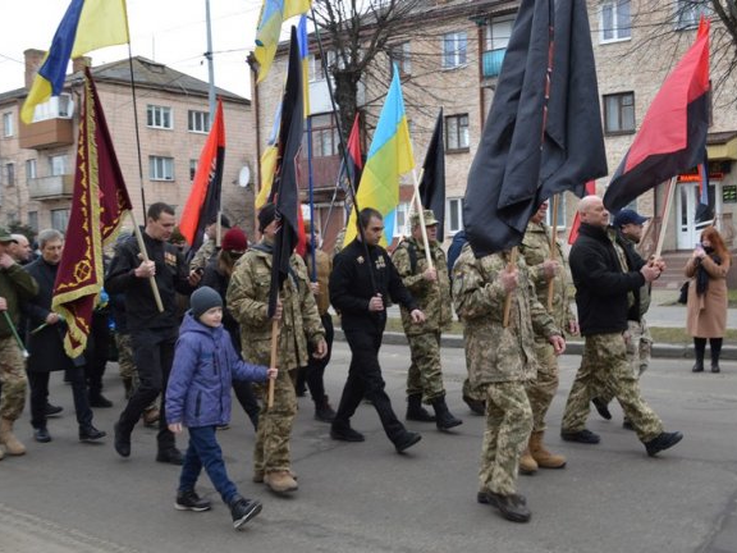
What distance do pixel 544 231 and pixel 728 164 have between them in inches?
867

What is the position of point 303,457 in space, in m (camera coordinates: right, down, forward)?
(-0.51, 1.44, 6.80)

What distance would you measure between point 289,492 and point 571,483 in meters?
1.90

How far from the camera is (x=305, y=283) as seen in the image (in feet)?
21.0

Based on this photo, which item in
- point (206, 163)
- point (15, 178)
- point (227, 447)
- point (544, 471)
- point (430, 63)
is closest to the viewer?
point (544, 471)

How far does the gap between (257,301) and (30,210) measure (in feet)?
165

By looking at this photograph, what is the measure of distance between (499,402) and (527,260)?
200cm

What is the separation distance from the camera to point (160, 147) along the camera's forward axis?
4813cm

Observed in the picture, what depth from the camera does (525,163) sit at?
5052mm

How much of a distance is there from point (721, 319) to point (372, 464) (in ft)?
19.1

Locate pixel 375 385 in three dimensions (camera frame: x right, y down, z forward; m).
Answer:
(0.05, 0.85, 6.64)

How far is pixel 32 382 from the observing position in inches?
300

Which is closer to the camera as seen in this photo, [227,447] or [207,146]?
[227,447]

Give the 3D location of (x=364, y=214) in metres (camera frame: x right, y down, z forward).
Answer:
(-0.04, -0.51, 7.01)

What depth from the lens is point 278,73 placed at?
37.9 m

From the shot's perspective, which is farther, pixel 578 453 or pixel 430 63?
pixel 430 63

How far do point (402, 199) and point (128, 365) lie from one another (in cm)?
2311

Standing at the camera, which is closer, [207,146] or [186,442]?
[186,442]

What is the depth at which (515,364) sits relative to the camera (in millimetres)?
5228

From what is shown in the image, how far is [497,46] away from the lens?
31564mm

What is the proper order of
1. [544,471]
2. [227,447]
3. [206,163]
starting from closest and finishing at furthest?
[544,471]
[227,447]
[206,163]

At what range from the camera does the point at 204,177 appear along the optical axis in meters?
9.57

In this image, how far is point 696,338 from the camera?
34.8ft
